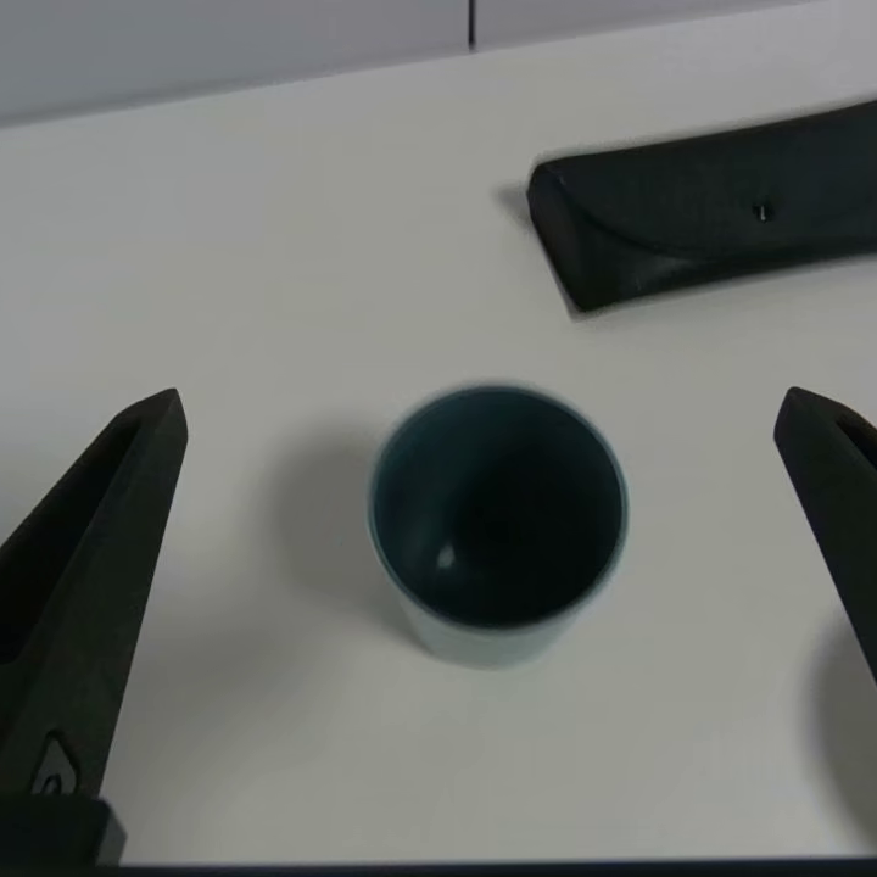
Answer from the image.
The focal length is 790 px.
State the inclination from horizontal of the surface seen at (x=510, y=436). 84°
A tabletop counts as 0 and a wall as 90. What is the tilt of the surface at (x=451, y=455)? 85°
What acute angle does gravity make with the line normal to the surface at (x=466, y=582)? 3°
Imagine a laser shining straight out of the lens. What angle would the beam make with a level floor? 67°
